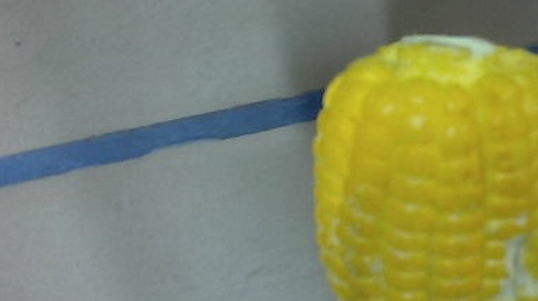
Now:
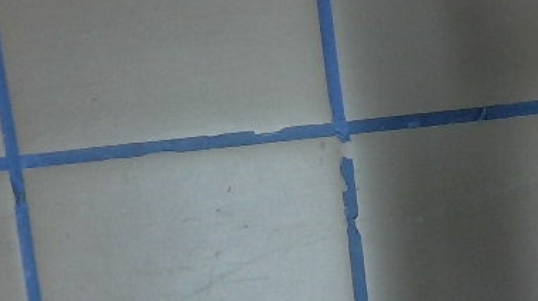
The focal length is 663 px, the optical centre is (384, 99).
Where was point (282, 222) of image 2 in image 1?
hidden
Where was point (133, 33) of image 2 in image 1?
out of view
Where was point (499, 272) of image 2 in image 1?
out of view
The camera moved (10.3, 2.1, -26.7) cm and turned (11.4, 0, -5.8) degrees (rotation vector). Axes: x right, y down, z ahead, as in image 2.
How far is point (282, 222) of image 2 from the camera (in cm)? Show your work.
In image 1: hidden, so can't triangulate
Depth by eye ≈ 48.5 cm
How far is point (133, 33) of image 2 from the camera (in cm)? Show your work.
In image 1: out of view, so can't triangulate
Depth by eye ≈ 47.0 cm
